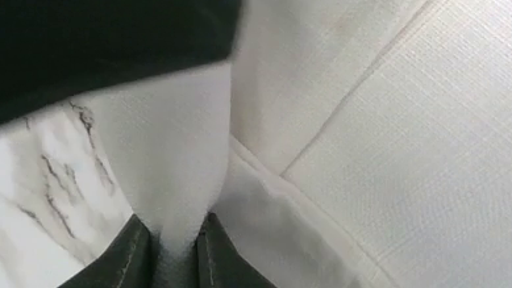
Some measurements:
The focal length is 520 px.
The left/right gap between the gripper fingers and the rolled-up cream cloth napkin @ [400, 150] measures 6 centimeters right.
